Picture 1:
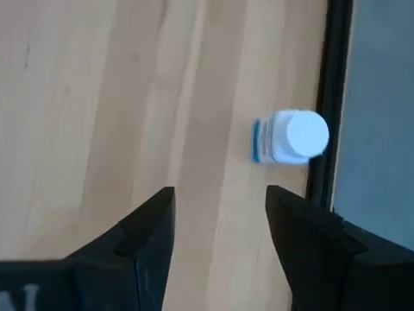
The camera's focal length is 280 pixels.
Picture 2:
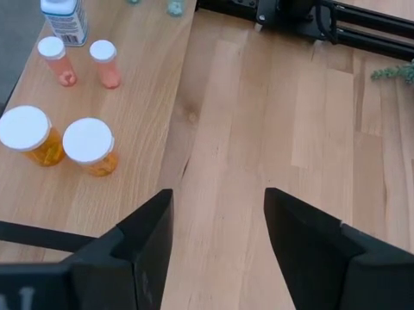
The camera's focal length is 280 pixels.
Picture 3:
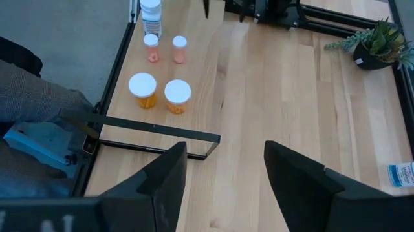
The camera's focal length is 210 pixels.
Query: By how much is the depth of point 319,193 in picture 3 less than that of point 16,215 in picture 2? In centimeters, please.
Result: 23 cm
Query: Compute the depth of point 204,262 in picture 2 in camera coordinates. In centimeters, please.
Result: roughly 34 cm
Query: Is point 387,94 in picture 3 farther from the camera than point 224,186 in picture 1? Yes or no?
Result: yes
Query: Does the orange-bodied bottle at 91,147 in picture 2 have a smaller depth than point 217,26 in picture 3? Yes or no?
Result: yes
